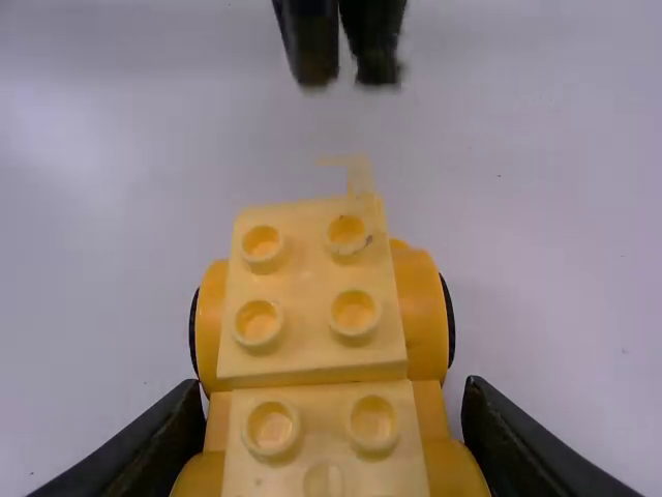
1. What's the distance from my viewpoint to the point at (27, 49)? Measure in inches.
Approximately 9.0 in.
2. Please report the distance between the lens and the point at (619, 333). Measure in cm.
Approximately 11.8 cm.
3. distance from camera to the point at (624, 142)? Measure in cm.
Approximately 17.0 cm.
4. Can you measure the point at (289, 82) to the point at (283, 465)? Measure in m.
Approximately 0.185 m.
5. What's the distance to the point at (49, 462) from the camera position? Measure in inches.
Approximately 3.9 in.
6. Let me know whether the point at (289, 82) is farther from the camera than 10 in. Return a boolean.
False
